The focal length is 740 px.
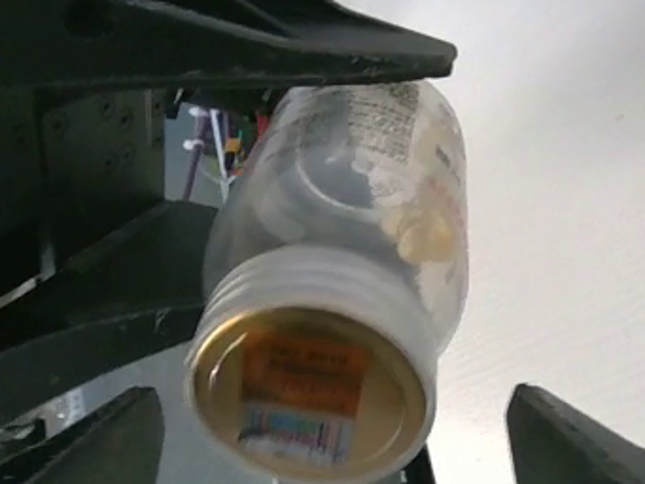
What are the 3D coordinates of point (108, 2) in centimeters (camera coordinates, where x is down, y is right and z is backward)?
(-4.3, -3.9, -13.9)

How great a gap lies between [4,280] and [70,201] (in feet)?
0.083

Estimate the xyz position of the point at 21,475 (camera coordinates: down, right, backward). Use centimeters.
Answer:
(3.0, -3.9, -9.4)

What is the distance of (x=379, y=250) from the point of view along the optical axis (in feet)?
0.405

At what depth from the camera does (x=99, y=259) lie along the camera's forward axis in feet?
0.624

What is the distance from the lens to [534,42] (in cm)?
38.5

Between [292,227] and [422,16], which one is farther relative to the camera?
[422,16]

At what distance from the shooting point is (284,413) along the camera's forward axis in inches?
4.51

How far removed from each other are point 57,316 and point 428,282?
8.9 cm

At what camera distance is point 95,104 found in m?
0.187

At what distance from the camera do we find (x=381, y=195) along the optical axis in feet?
0.429

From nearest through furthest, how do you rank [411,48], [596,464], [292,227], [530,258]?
[596,464]
[292,227]
[411,48]
[530,258]

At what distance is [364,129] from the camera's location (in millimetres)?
146

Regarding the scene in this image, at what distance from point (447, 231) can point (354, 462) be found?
1.76 inches

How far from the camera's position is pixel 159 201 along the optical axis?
8.74 inches

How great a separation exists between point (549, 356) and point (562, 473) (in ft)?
0.835

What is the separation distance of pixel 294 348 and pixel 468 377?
30.1cm

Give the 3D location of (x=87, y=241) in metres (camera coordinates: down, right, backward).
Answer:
(0.000, -0.061, -0.196)

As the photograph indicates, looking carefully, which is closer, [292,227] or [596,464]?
[596,464]

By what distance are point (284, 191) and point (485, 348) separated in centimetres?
27.7

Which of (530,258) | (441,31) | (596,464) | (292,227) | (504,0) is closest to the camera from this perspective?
(596,464)

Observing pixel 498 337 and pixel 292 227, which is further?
pixel 498 337

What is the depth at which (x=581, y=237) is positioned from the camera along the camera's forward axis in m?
0.349
